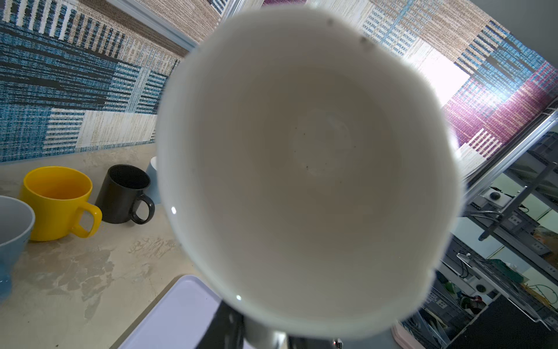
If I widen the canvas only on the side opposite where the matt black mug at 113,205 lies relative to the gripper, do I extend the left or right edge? Right.
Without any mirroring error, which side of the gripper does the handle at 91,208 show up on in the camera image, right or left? Left.
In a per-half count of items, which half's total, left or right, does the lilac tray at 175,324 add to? Left.
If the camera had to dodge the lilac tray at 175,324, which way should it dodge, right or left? Right.
